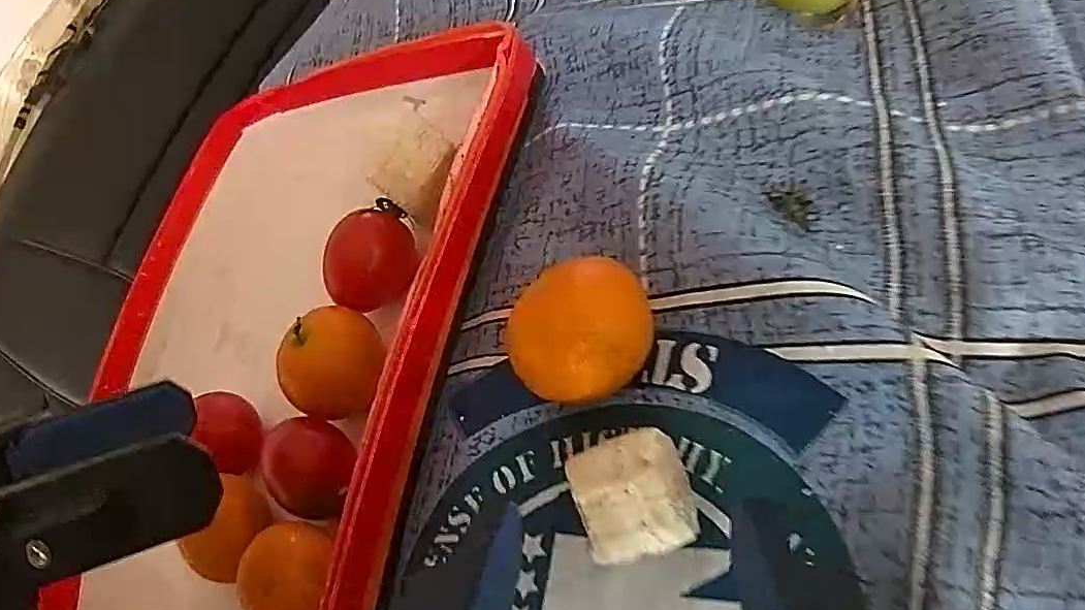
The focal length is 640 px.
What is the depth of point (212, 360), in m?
0.237
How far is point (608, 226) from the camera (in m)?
0.177
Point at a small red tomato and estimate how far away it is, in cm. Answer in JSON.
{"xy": [373, 256], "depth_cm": 18.6}
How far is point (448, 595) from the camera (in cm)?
8.7
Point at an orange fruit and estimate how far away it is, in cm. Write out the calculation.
Position in the image: (579, 334)
Edges: (506, 351), (650, 310)
Apparent size = √((650 - 506)² + (351 - 310)²) = 150 px
Real size ≈ 3.6 cm
Depth = focal length × real size / apparent size = 640 × 3.6 / 150 = 15.4 cm
